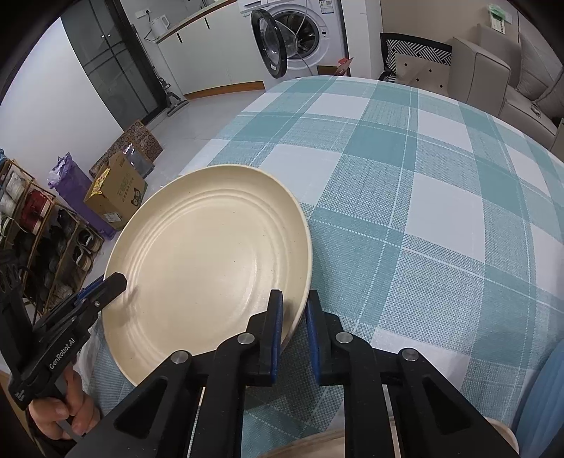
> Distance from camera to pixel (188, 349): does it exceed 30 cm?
No.
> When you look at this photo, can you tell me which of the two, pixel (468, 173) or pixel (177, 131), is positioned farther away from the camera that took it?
Pixel (177, 131).
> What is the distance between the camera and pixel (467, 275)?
11.9 cm.
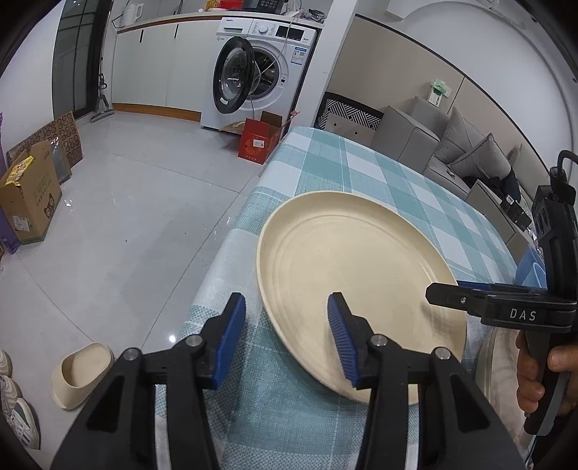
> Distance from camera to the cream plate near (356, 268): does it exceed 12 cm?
Yes.
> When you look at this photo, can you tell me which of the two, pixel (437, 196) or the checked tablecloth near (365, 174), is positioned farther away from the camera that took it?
Pixel (437, 196).
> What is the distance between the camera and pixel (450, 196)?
46.9 cm.
